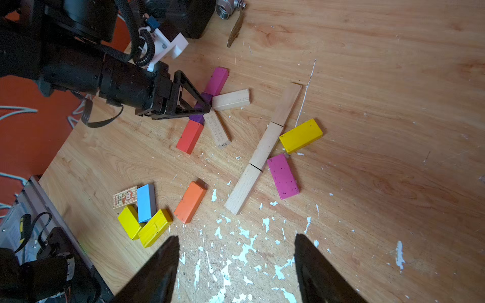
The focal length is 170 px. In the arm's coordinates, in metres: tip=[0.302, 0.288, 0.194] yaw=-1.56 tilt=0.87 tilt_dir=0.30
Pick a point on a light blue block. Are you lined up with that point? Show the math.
Light blue block: at (146, 201)
Where the gripper would land, going straight down: (276, 227)
Gap right in the picture ≈ -0.238 m
Gap up in the picture ≈ 0.037 m
Picture right, in the arm's axes = (cos(yaw), sin(yaw)) = (cos(-1.56), sin(-1.56)) = (0.011, -1.000)
Picture up, in the arm's axes = (-sin(yaw), cos(yaw)) = (1.000, 0.011)
Move = gap right × picture right + gap up × picture up = -0.238 × (0.011, -1.000) + 0.037 × (1.000, 0.011) = (0.034, 0.238) m
Target = tip + move = (0.302, 0.288) + (0.034, 0.238) = (0.336, 0.526) m
Length of the move = √(0.034² + 0.238²) = 0.240 m
Lined up (within 0.02 m)? 0.240 ≥ 0.02, so no
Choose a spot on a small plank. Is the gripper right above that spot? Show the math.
Small plank: at (125, 196)
Where the gripper would land, going straight down: (276, 227)
Gap right in the picture ≈ -0.294 m
Gap up in the picture ≈ 0.046 m
Picture right, in the arm's axes = (cos(yaw), sin(yaw)) = (cos(-1.56), sin(-1.56)) = (0.011, -1.000)
Picture up, in the arm's axes = (-sin(yaw), cos(yaw)) = (1.000, 0.011)
Move = gap right × picture right + gap up × picture up = -0.294 × (0.011, -1.000) + 0.046 × (1.000, 0.011) = (0.043, 0.295) m
Target = tip + move = (0.302, 0.288) + (0.043, 0.295) = (0.345, 0.583) m
Length of the move = √(0.043² + 0.295²) = 0.298 m
Lined up (within 0.02 m)? 0.298 ≥ 0.02, so no
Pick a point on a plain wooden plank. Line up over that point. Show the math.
Plain wooden plank: at (219, 128)
Where the gripper would land, going straight down: (276, 227)
Gap right in the picture ≈ -0.094 m
Gap up in the picture ≈ 0.160 m
Picture right, in the arm's axes = (cos(yaw), sin(yaw)) = (cos(-1.56), sin(-1.56)) = (0.011, -1.000)
Picture up, in the arm's axes = (-sin(yaw), cos(yaw)) = (1.000, 0.011)
Move = gap right × picture right + gap up × picture up = -0.094 × (0.011, -1.000) + 0.160 × (1.000, 0.011) = (0.159, 0.096) m
Target = tip + move = (0.302, 0.288) + (0.159, 0.096) = (0.461, 0.384) m
Length of the move = √(0.159² + 0.096²) = 0.186 m
Lined up before moving (within 0.02 m)? 0.186 ≥ 0.02, so no
